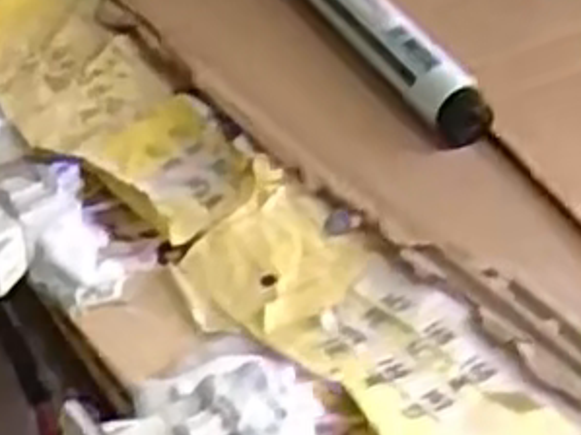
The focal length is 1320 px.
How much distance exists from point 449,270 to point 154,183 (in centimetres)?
7.9

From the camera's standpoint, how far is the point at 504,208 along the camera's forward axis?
342mm

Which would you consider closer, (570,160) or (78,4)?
(570,160)

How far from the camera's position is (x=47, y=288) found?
0.328 meters

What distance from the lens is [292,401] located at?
283mm

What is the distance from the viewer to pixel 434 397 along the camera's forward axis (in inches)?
11.73

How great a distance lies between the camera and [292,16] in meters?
0.379

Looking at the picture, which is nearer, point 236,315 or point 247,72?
point 236,315

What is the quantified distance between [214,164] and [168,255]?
0.091ft

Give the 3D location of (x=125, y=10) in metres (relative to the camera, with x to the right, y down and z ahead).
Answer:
(-0.048, -0.060, 0.388)

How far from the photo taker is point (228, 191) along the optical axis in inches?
13.30

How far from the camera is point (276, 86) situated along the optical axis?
0.364 meters

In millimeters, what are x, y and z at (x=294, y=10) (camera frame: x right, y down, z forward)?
(1, -60, 381)

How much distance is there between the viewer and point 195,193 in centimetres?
33.8

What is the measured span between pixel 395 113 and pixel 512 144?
0.033m

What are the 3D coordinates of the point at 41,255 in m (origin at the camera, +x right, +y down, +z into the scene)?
(-0.059, 0.009, 0.323)

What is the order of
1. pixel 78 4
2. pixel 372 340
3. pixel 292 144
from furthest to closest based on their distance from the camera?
pixel 78 4
pixel 292 144
pixel 372 340

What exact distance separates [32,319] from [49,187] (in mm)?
55

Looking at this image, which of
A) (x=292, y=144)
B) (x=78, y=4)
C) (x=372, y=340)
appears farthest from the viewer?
(x=78, y=4)

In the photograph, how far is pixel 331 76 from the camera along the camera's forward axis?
36.6cm

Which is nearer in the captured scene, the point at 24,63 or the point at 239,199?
the point at 239,199

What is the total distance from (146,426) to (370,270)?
0.076 metres
